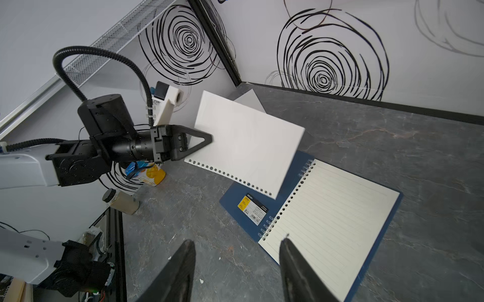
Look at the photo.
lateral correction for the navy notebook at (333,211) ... right
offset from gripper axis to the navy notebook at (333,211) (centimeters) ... 17 right and 14 down
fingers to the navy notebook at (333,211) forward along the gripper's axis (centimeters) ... 16
